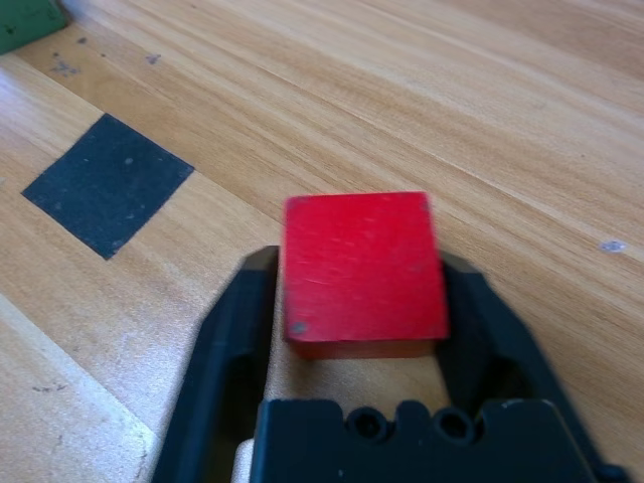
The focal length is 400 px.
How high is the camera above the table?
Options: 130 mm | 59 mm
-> 130 mm
